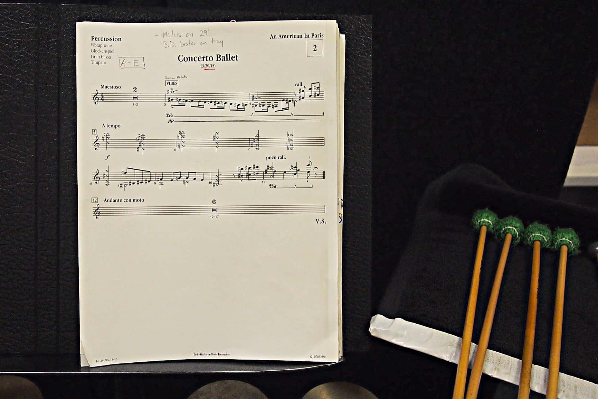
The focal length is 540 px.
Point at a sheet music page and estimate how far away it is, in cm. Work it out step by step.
Position in the image: (209, 191)
Opposite edges: (209, 23), (209, 358)
Size in the image = 358 − 23 = 335 px
True size ≈ 30.0 cm
Distance = focal length × true size ÷ size in the image = 540 × 30.0 ÷ 335 = 48.4 cm
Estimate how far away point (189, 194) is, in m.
0.48
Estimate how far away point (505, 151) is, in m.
0.52
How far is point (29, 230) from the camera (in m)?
0.49
